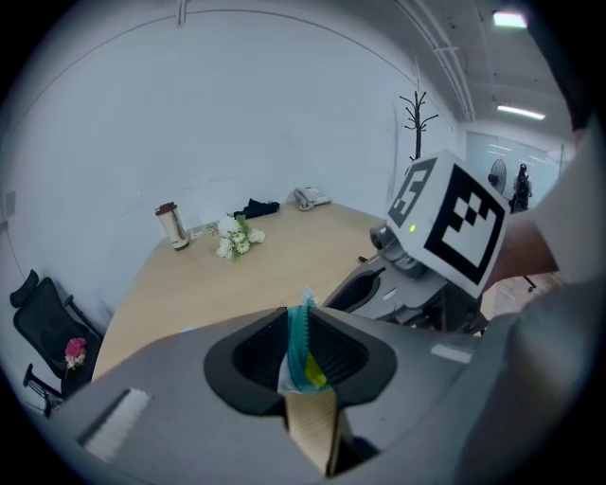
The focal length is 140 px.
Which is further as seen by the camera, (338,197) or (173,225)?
(338,197)

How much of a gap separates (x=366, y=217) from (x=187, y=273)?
0.704m

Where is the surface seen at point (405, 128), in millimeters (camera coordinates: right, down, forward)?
(1193, -1285, 1156)

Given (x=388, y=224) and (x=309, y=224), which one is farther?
(x=309, y=224)

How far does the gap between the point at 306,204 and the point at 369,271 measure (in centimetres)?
65.6

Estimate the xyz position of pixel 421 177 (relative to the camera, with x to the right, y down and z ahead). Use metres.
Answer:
(0.087, -0.045, 0.080)

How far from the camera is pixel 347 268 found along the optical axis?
328 millimetres

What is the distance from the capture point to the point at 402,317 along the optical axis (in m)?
0.083

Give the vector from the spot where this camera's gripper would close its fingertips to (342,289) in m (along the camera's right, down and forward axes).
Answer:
(0.037, 0.000, 0.038)

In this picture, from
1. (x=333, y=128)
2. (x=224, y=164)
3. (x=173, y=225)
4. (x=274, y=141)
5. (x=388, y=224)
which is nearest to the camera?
(x=388, y=224)

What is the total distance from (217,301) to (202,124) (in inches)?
31.65

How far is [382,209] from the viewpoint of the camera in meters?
1.424

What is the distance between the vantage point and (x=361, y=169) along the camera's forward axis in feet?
3.561

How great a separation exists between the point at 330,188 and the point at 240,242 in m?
0.829

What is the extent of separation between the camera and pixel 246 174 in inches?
28.24

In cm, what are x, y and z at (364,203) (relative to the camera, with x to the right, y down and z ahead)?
(58.7, -35.0, 124.8)

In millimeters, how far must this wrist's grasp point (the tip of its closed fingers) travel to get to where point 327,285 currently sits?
189

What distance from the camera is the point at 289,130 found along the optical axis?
71.6 cm

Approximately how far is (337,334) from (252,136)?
88.5 cm

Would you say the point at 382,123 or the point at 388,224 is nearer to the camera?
the point at 388,224

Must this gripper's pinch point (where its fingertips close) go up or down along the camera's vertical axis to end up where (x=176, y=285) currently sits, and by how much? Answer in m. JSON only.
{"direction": "down", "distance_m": 0.070}

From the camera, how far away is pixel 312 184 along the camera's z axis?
931 mm

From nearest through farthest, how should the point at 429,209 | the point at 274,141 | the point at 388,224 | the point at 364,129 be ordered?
the point at 429,209 < the point at 388,224 < the point at 274,141 < the point at 364,129

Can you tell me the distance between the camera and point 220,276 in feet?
1.110

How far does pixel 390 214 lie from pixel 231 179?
0.793 meters

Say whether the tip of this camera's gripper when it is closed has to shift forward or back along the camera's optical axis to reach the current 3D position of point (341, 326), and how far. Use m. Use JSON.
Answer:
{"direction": "back", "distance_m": 0.034}

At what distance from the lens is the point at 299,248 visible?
0.424m
